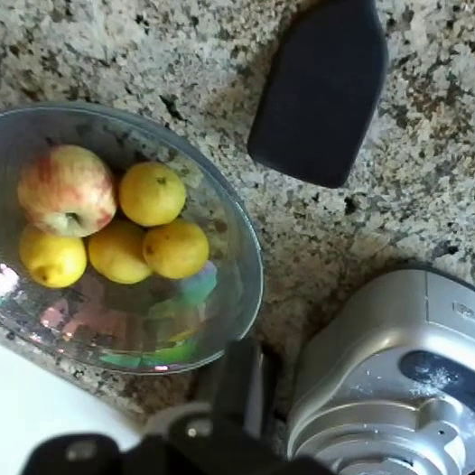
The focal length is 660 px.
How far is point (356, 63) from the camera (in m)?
0.54
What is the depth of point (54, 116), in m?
0.54
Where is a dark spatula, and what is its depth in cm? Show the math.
Position in the image: (328, 72)
Edges: (273, 62), (378, 95)
Size in pixels = √((378 − 273)² + (95 − 62)²) = 110 px
Physical size ≈ 9.1 cm
Depth = focal length × physical size ÷ size in pixels = 660 × 9.1 ÷ 110 = 54.6 cm
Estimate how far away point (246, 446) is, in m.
0.11
